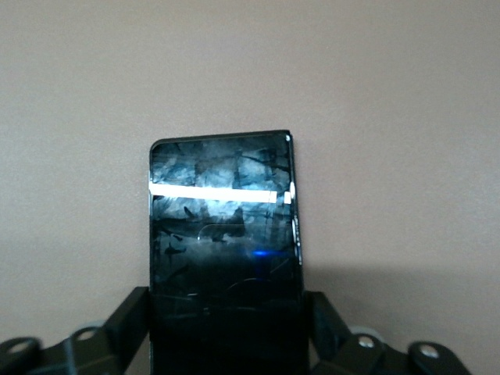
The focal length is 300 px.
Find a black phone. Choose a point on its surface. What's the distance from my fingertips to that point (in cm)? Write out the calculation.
Where the fingertips would meet: pixel (232, 298), depth ≈ 16.4 cm
Black phone: pixel (226, 288), depth ≈ 13.8 cm
Ahead = object depth - fingertip depth = 13.8 - 16.4 = -2.6 cm
Right of the fingertips ≈ -0.1 cm
Down from the fingertips ≈ -1.4 cm
Distance = √(ahead² + right² + down²) = √((-2.6)² + (-0.1)² + (-1.4)²) = 3.0 cm
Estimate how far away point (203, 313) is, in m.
0.137
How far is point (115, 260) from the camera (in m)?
0.155
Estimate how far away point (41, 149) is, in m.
0.166
